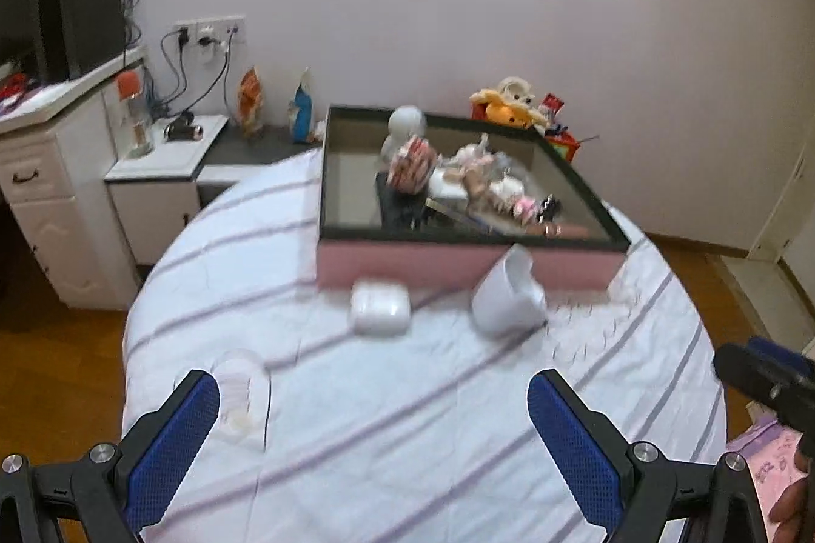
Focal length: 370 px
* **proximity winner the low white cabinet vs the tipped white mug:** the tipped white mug
* **depth to the striped white cloth:** 19.5 centimeters
* **true width of the white earbud case:** 4.2 centimeters
